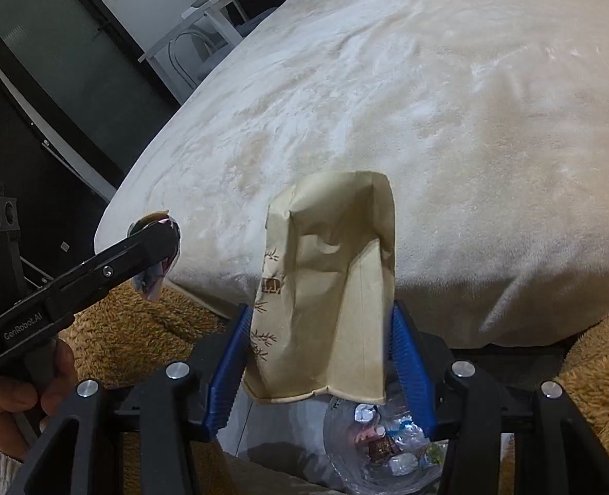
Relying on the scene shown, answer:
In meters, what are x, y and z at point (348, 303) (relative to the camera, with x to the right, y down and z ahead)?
(0.015, 0.019, 0.106)

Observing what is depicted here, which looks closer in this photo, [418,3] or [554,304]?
[554,304]

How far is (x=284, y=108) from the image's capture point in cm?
42.6

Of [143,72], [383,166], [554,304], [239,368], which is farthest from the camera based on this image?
[143,72]

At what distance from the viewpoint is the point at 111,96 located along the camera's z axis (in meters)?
1.28

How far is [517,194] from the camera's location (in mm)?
199

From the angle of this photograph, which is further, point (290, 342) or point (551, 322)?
point (551, 322)

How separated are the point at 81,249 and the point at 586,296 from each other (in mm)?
1522

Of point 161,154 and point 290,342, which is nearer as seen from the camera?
point 290,342

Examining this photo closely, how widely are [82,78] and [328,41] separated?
4.597 feet

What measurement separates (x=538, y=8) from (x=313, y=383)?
1.848 feet

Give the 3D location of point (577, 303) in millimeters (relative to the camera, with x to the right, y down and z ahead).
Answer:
(226, 51, 186)

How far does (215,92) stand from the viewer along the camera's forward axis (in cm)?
67.8

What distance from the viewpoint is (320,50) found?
1.602 feet

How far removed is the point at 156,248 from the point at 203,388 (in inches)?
3.78

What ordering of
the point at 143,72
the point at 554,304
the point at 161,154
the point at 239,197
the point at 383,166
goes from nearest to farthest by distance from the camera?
the point at 554,304
the point at 383,166
the point at 239,197
the point at 161,154
the point at 143,72

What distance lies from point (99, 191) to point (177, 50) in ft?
3.01

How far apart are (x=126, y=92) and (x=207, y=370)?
1789 millimetres

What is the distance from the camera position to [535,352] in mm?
467

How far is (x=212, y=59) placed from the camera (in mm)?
1486

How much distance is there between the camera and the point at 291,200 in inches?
3.96

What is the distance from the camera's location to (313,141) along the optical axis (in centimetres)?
34.6

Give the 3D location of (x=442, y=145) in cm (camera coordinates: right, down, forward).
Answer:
(12.2, -8.9, 25.0)
